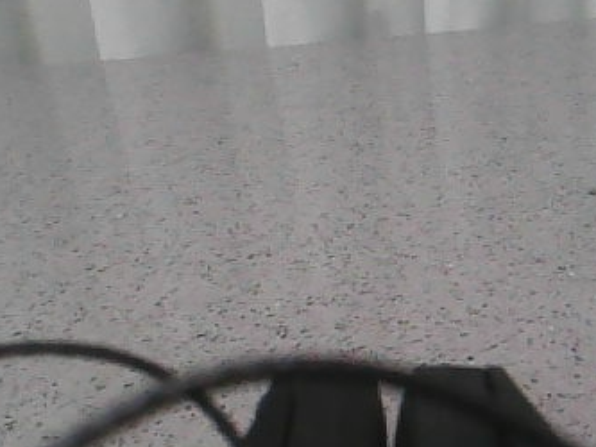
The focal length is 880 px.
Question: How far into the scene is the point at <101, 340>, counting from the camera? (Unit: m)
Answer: 0.310 meters.

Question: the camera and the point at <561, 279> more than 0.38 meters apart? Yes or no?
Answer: No.

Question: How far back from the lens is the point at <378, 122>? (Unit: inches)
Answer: 19.3 inches.

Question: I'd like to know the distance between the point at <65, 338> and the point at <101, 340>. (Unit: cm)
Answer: 1.3 centimeters.

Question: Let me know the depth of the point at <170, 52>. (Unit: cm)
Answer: 71.9 centimeters.

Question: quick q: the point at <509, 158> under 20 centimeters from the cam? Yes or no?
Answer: No.

